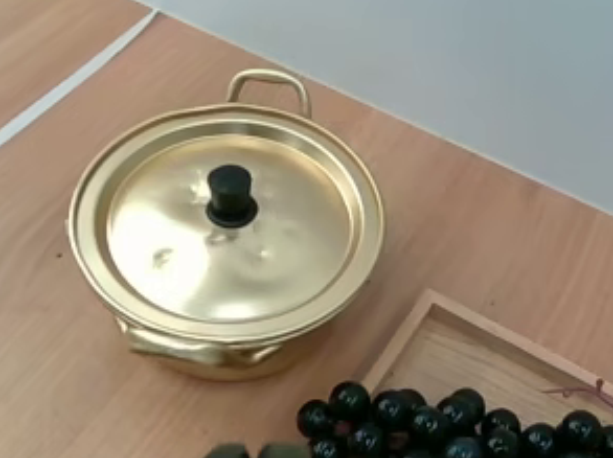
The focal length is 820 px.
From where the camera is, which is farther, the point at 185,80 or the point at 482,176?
the point at 185,80

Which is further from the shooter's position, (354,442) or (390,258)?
(390,258)

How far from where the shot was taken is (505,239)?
21.40 inches

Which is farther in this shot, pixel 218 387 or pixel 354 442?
pixel 218 387

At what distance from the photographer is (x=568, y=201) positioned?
567 mm

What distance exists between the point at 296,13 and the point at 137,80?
132 millimetres

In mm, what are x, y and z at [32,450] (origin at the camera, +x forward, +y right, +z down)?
(435, -145, 118)

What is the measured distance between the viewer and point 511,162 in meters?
0.58

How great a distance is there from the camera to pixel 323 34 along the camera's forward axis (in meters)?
0.60

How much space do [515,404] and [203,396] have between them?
176 mm

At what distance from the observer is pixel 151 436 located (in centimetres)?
44.3

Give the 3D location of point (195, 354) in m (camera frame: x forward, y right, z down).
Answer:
(0.372, -0.050, 0.057)

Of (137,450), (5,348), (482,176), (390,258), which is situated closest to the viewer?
(137,450)

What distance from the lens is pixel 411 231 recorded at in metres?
0.55

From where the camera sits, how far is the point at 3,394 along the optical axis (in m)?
0.46

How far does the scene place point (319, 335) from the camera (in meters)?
0.48

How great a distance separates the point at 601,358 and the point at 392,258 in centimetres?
14.5

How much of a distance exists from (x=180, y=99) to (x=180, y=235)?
0.21 m

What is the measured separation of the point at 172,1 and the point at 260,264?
32.9cm

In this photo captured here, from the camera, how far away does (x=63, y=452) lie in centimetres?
43.4

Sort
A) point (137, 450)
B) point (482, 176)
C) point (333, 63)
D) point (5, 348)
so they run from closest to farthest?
point (137, 450), point (5, 348), point (482, 176), point (333, 63)

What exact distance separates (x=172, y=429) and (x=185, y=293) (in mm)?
83

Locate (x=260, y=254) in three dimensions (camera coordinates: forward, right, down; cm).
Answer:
(43.2, -2.4, 1.3)
